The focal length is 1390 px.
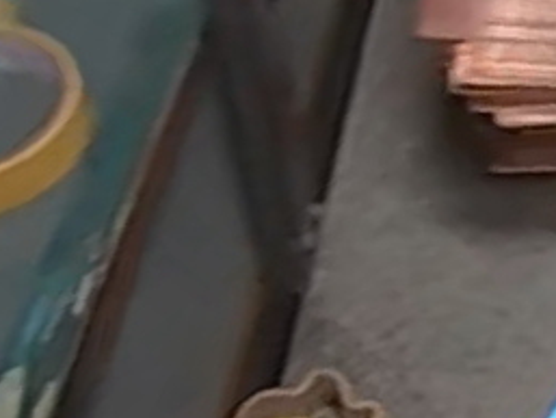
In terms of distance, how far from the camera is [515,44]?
0.74 metres

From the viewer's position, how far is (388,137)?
866mm

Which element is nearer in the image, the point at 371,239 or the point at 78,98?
the point at 78,98

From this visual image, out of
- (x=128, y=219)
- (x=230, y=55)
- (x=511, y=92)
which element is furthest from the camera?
(x=511, y=92)

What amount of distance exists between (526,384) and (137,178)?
283 mm

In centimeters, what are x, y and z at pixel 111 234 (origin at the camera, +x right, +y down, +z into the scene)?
(-6.1, 0.9, 52.3)

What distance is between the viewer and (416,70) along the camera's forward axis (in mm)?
897

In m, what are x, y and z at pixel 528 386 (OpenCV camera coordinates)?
(0.132, 0.094, 0.727)

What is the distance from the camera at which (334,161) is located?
849mm

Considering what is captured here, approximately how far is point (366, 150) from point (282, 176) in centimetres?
17.7

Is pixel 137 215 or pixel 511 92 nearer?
pixel 137 215

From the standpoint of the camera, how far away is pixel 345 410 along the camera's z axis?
28.19 inches

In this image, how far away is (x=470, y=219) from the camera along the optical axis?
0.79m

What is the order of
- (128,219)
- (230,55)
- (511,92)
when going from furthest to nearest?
(511,92) → (230,55) → (128,219)

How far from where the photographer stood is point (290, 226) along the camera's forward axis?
2.328 ft

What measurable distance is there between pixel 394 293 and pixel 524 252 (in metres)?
0.08

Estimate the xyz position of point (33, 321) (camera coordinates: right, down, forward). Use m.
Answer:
(-0.084, 0.039, 0.496)

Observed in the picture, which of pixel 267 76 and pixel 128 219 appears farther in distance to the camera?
pixel 267 76

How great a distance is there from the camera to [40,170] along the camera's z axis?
0.52 m

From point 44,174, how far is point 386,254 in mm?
304

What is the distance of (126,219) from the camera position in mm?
529

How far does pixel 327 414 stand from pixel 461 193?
0.497 ft

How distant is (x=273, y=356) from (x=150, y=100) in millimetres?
230
